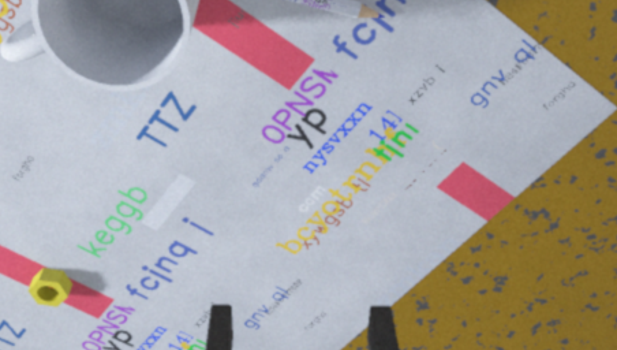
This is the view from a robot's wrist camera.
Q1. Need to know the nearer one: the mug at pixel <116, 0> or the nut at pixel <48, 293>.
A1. mug

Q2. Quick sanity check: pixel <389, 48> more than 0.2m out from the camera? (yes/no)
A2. Yes.

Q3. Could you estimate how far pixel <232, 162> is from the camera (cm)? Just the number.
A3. 43.0

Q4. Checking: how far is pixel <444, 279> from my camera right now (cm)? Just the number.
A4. 50.5

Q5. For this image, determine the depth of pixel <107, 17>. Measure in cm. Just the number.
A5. 35.8

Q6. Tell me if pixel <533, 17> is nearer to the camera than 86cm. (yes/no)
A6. Yes.

